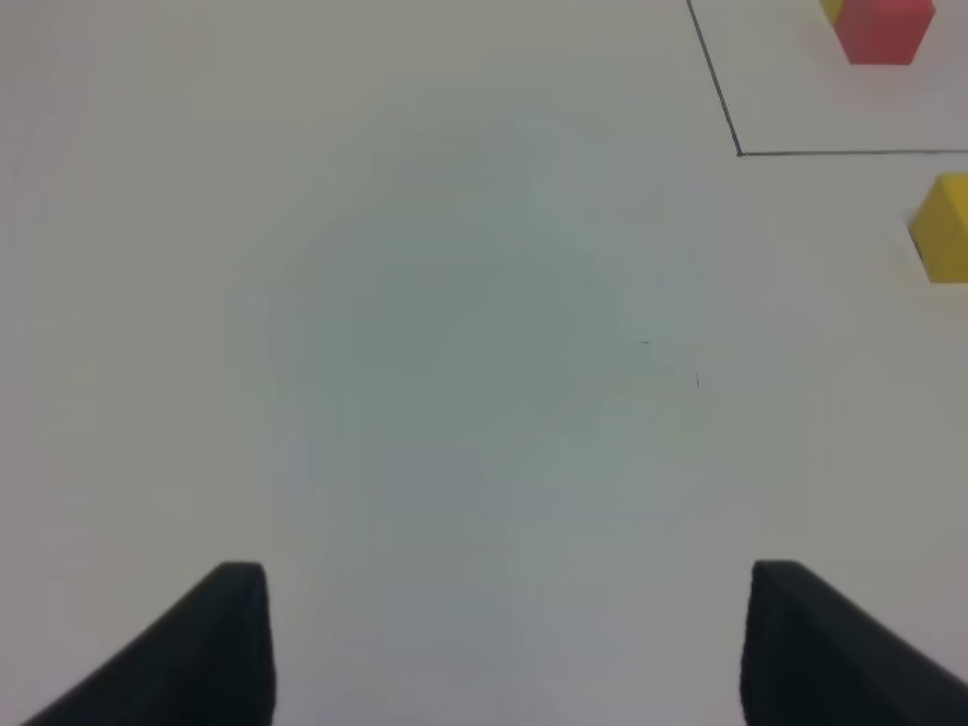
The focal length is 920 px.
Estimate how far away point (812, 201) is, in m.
0.490
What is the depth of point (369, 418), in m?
0.402
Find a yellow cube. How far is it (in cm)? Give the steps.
Location: (946, 227)
Opposite edges: (938, 177), (938, 283)
Span in the image = 283 - 177 = 106 px
Actual span ≈ 5.2 cm
Distance = focal length × actual span / span in the image = 920 × 5.2 / 106 = 45.1 cm
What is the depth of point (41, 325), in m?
0.426
